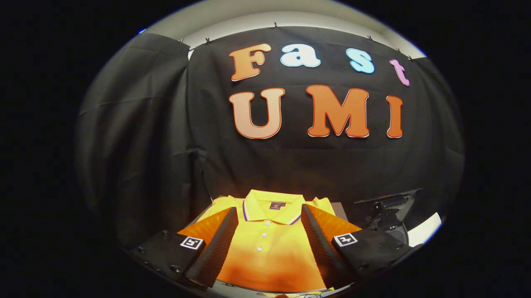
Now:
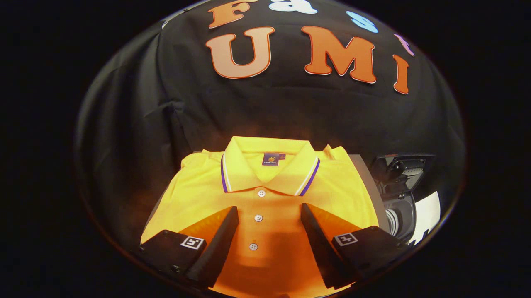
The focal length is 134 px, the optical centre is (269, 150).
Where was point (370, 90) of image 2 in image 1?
[364, 143]
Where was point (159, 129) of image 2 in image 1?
[182, 169]
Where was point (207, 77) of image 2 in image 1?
[228, 132]
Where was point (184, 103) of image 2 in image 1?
[207, 153]
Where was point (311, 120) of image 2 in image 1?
[313, 176]
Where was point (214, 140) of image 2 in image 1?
[229, 188]
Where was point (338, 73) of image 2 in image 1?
[335, 134]
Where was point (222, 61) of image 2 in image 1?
[242, 121]
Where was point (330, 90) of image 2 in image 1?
[329, 150]
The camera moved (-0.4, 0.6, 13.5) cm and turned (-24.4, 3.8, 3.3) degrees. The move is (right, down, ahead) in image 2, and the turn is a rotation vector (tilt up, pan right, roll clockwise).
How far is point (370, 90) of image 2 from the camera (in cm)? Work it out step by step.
Same point in image 1: (364, 143)
Lens distortion: too large to triangulate
Estimated depth ≈ 44.7 cm
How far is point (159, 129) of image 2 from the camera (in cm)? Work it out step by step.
Same point in image 1: (182, 169)
Lens distortion: too large to triangulate
Estimated depth ≈ 48.6 cm
